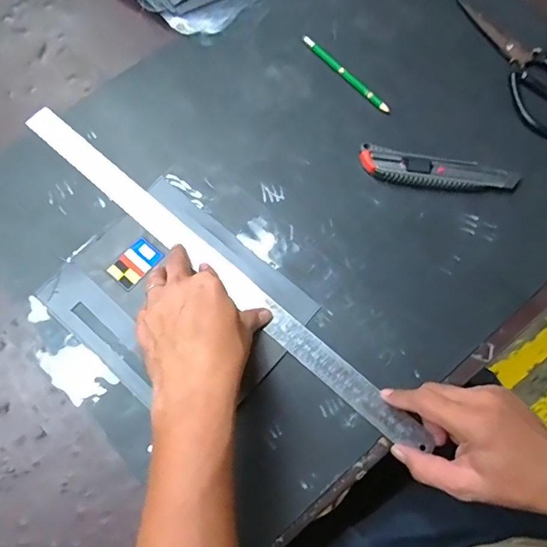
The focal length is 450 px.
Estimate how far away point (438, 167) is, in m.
0.462
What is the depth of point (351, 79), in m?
0.513
